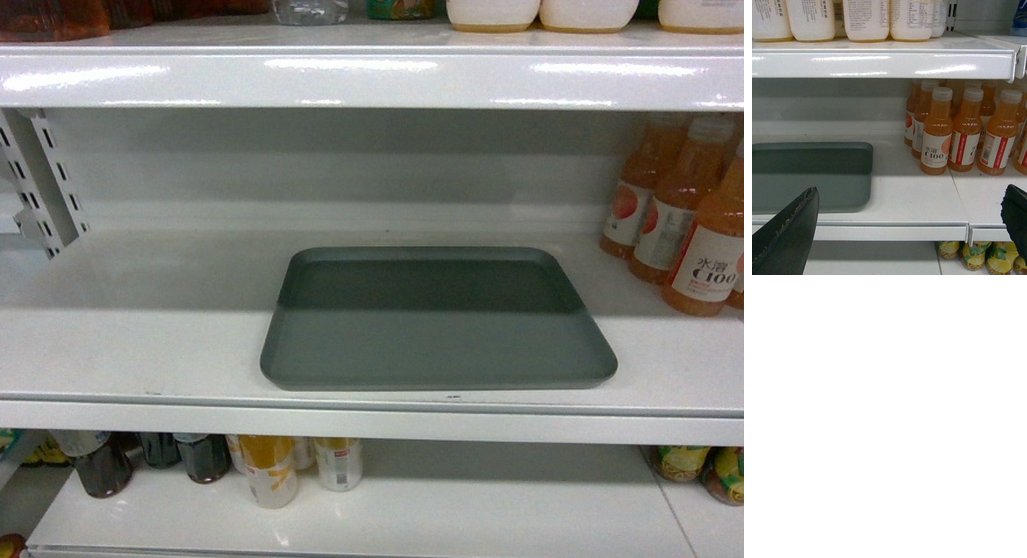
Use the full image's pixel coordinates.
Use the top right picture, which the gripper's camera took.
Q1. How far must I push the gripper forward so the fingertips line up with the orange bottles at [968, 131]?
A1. 36.7 centimetres

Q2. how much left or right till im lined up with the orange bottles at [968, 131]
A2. 16.4 centimetres right

